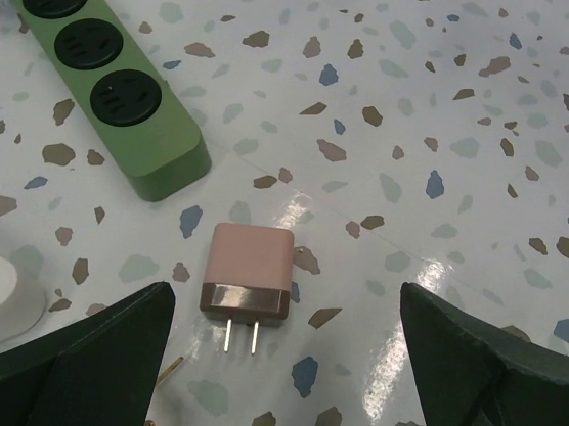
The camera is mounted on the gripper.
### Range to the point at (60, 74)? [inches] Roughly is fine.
Estimated at 9 in.

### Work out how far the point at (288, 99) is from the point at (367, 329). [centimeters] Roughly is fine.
Around 15 cm.

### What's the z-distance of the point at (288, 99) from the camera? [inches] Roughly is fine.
I'd say 10 in.

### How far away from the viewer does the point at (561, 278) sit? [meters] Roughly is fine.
Around 0.22 m.

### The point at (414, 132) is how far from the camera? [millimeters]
About 254 mm from the camera.

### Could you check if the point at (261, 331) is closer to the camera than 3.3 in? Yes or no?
No

